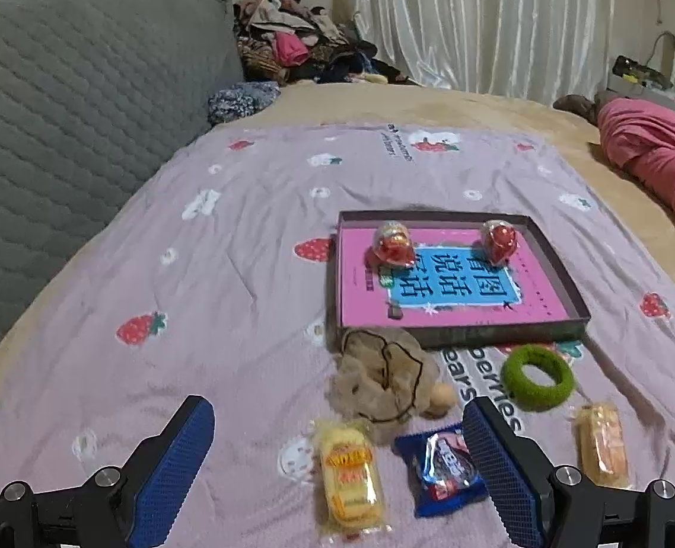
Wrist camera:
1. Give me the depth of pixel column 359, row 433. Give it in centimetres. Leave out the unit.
27.6
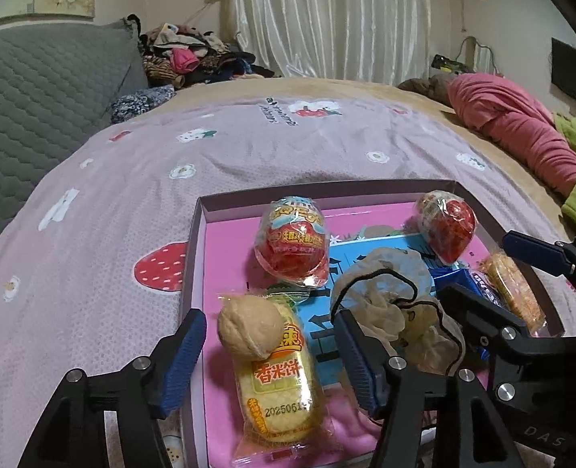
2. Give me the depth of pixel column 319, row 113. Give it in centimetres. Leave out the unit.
51.8
